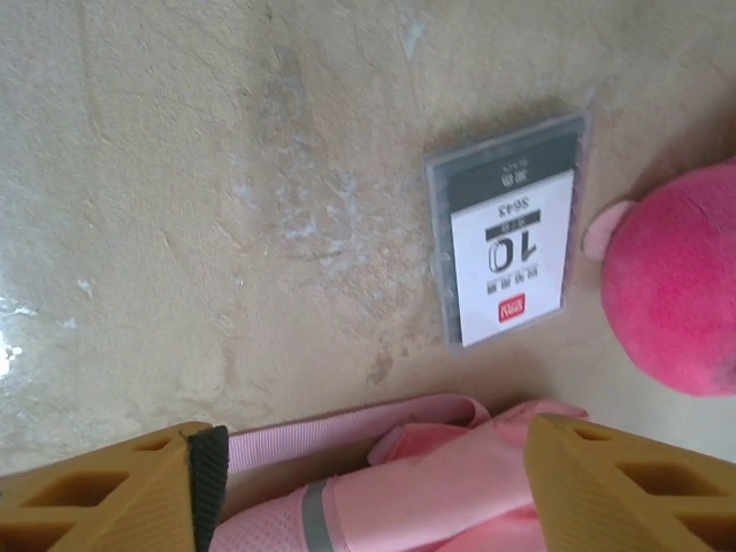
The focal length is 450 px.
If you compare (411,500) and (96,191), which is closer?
(96,191)

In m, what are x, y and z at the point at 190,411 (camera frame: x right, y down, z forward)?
(-0.066, 0.052, 0.171)

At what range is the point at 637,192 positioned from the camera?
0.178 meters

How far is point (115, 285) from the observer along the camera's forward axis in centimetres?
13.2

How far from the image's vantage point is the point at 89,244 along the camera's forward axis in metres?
0.123

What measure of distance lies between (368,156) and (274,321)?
66mm

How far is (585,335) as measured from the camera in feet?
0.740

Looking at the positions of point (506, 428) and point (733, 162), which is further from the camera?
point (506, 428)

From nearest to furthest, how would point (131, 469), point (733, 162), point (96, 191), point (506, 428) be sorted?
1. point (131, 469)
2. point (96, 191)
3. point (733, 162)
4. point (506, 428)

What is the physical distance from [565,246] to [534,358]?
0.226ft

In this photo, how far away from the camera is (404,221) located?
0.151m

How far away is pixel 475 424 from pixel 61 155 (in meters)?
0.196

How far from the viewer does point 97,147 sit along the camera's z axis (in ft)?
0.361

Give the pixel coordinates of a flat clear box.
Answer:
(506,230)

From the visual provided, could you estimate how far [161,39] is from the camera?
4.00 inches

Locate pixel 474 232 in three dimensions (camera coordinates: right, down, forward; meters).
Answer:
(0.039, -0.015, 0.158)

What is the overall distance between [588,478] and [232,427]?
149 mm

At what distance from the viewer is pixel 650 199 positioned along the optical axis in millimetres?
165
